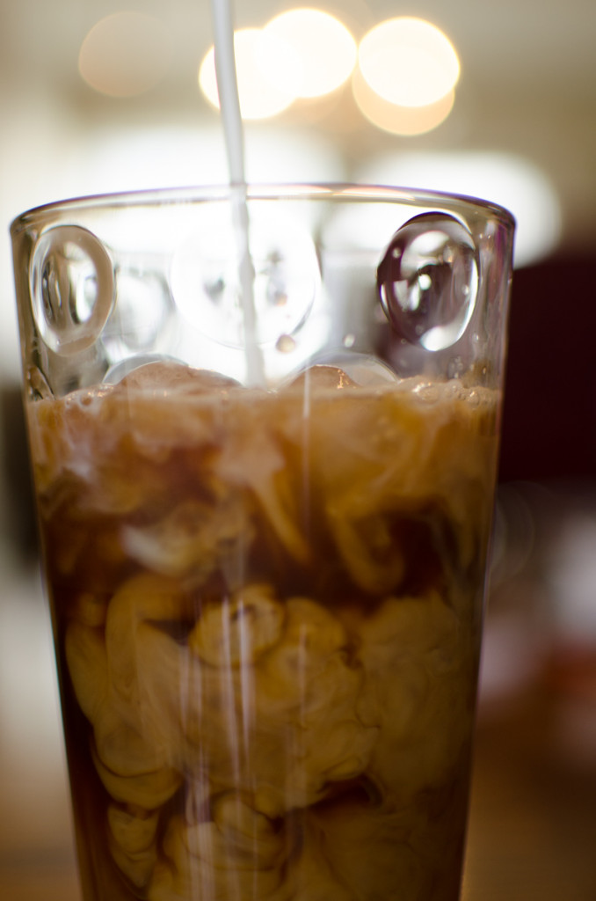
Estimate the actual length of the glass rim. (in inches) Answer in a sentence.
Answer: The length of the glass rim is about 3.3 inches.
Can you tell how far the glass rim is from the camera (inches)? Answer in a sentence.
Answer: Seen from the camera, the glass rim lies at a depth of 8.4 inches.
